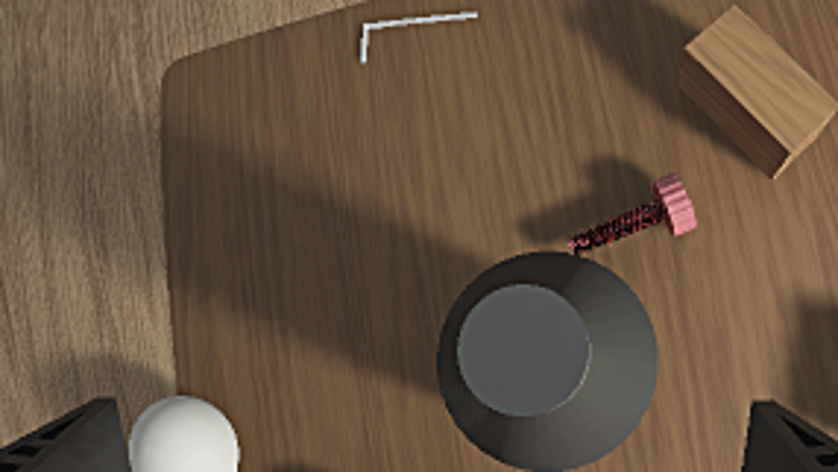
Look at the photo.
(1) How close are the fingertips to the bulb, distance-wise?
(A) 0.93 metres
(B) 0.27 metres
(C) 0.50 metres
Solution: (B)
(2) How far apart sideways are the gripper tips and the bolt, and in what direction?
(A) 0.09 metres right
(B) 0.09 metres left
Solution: (A)
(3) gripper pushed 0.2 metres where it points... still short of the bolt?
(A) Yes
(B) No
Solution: (A)
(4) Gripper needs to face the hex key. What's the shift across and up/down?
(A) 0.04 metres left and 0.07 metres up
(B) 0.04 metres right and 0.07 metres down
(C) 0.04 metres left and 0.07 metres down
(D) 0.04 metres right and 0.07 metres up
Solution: (A)
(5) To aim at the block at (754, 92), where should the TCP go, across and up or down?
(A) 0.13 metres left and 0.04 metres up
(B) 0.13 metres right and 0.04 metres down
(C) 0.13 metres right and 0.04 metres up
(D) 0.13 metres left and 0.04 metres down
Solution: (C)
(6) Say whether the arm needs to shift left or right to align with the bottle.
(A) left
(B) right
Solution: (B)
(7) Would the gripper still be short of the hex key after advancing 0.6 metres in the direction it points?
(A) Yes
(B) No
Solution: (B)
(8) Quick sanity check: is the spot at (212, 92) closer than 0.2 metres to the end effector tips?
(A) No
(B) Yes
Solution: (A)
